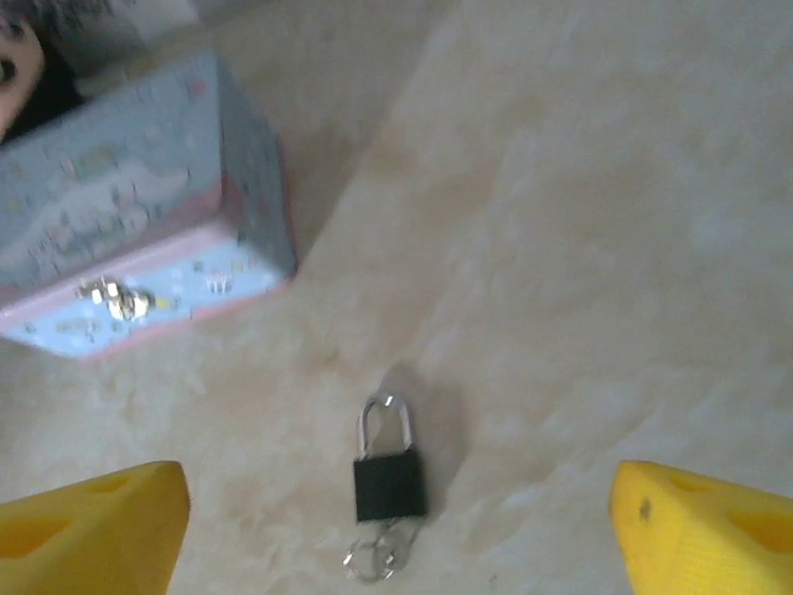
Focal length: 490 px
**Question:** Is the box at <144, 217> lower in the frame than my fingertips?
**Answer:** No

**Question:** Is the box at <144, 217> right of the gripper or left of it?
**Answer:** left

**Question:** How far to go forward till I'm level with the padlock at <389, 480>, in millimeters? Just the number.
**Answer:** 87

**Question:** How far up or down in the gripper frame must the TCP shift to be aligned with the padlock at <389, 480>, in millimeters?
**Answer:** down 92

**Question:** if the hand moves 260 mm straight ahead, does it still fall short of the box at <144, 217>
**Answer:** No

